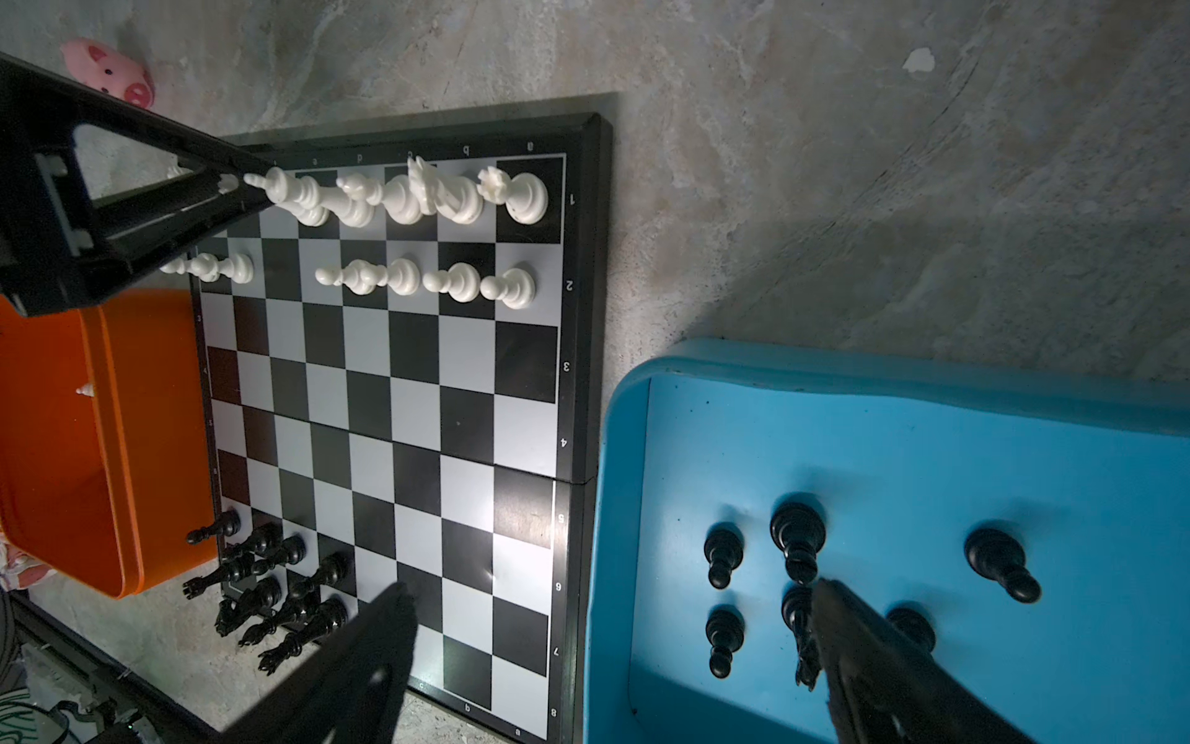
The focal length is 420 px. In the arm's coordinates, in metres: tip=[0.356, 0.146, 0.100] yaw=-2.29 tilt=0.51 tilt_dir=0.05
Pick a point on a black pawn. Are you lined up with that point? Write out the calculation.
Black pawn: at (993, 551)
Where the gripper would land: (683, 470)
Offset right in the picture ≈ 0.103 m
Offset up in the picture ≈ -0.010 m
Picture right, in the arm's axes = (cos(yaw), sin(yaw)) = (cos(-2.29), sin(-2.29)) = (-0.659, -0.752)
Picture up, in the arm's axes = (-sin(yaw), cos(yaw)) = (0.752, -0.659)
Move = offset right × picture right + offset up × picture up = 0.103 × (-0.659, -0.752) + (-0.010) × (0.752, -0.659) = (-0.075, -0.071) m
Target = tip + move = (0.356, 0.146) + (-0.075, -0.071) = (0.281, 0.075) m
Distance to move = √((-0.075)² + (-0.071)²) = 0.103 m
Lined up (within 0.02 m)? 0.103 ≥ 0.02, so no
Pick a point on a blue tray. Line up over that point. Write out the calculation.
Blue tray: at (923, 447)
Where the gripper would land: (683, 470)
Offset right in the picture ≈ 0.084 m
Offset up in the picture ≈ 0.018 m
Picture right, in the arm's axes = (cos(yaw), sin(yaw)) = (cos(-2.29), sin(-2.29)) = (-0.659, -0.752)
Picture up, in the arm's axes = (-sin(yaw), cos(yaw)) = (0.752, -0.659)
Move = offset right × picture right + offset up × picture up = 0.084 × (-0.659, -0.752) + 0.018 × (0.752, -0.659) = (-0.042, -0.075) m
Target = tip + move = (0.356, 0.146) + (-0.042, -0.075) = (0.314, 0.071) m
Distance to move = √((-0.042)² + (-0.075)²) = 0.086 m
Lined up before moving (within 0.02 m)? 0.086 ≥ 0.02, so no
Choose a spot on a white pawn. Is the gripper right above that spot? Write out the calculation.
White pawn: at (510, 287)
Where the gripper would land: (683, 470)
Offset right in the picture ≈ -0.067 m
Offset up in the picture ≈ 0.072 m
Picture right, in the arm's axes = (cos(yaw), sin(yaw)) = (cos(-2.29), sin(-2.29)) = (-0.659, -0.752)
Picture up, in the arm's axes = (-sin(yaw), cos(yaw)) = (0.752, -0.659)
Move = offset right × picture right + offset up × picture up = -0.067 × (-0.659, -0.752) + 0.072 × (0.752, -0.659) = (0.098, 0.003) m
Target = tip + move = (0.356, 0.146) + (0.098, 0.003) = (0.454, 0.149) m
Distance to move = √(0.098² + 0.003²) = 0.098 m
Lined up (within 0.02 m)? 0.098 ≥ 0.02, so no
